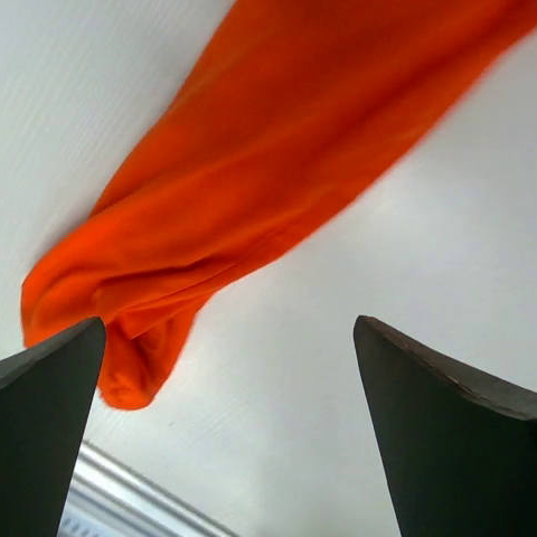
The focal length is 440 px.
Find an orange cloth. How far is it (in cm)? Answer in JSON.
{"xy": [305, 95], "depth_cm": 20.7}
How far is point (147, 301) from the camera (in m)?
0.26
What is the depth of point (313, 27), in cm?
19.4
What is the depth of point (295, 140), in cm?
21.9
